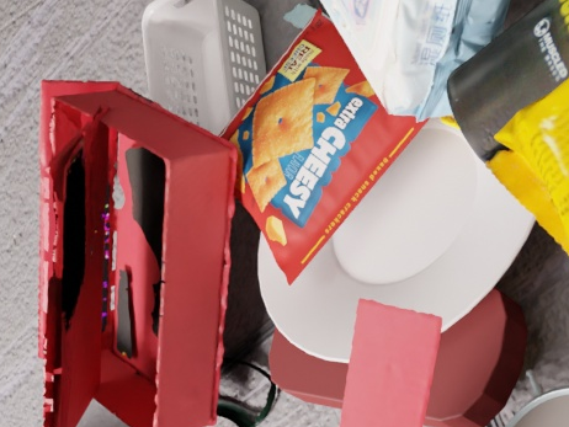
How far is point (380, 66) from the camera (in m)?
0.694
